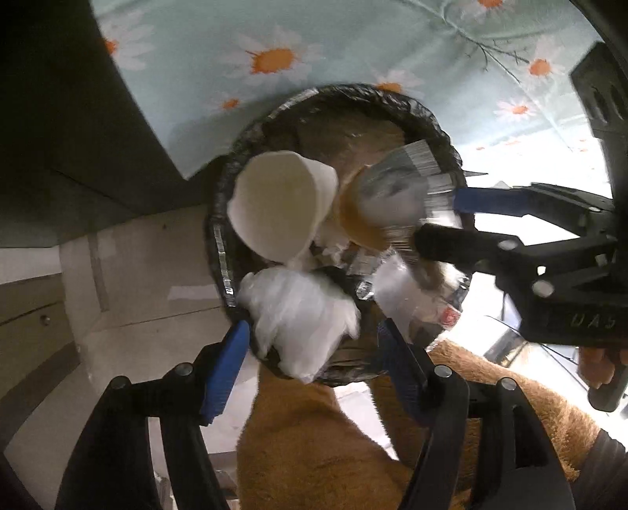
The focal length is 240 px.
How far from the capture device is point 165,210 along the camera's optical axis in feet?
1.698

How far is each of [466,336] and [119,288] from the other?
147.1 centimetres

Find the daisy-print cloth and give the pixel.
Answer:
(275,47)

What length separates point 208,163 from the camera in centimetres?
22.1

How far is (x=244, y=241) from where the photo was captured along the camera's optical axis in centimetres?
16.0

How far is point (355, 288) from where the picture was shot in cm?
23.1

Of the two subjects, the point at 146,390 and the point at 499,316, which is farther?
the point at 499,316

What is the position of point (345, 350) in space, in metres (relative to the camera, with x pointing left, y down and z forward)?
(-0.025, 0.075, 0.194)

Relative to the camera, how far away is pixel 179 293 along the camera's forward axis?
1.861 feet

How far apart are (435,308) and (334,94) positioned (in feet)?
0.672

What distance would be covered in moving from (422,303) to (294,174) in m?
0.162

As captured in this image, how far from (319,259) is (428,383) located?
7.27 inches

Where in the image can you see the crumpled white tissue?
[302, 318]

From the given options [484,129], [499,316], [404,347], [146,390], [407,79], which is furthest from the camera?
[499,316]

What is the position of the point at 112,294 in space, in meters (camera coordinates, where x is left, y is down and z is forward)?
(0.557, 0.087, 0.488)

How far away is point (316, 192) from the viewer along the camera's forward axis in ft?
0.476

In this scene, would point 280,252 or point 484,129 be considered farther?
point 484,129

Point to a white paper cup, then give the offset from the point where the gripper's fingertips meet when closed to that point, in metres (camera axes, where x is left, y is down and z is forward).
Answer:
(279,208), offset (0.023, -0.070, 0.022)

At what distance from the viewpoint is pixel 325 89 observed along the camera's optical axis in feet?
0.478

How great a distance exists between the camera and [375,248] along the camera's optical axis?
222 millimetres
